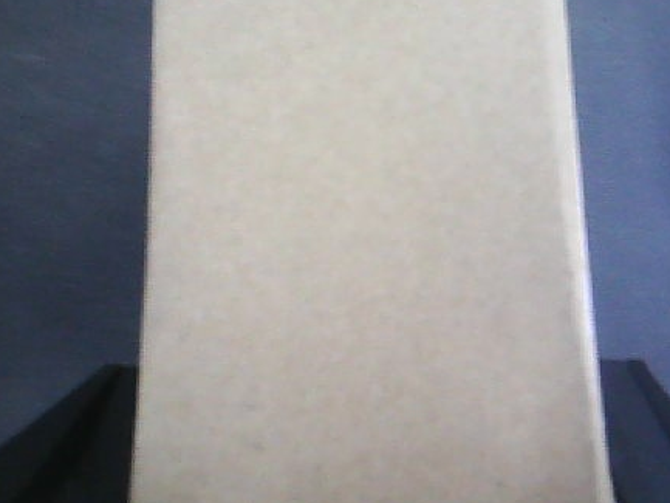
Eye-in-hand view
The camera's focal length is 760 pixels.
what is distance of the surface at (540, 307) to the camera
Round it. Approximately 3 inches.
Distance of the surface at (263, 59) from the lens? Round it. Approximately 3 inches.
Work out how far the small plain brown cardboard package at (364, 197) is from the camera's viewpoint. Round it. Approximately 3 inches.
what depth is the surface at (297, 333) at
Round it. Approximately 3 inches.
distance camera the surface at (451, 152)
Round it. Approximately 3 inches.
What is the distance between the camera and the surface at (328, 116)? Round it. Approximately 3 inches.
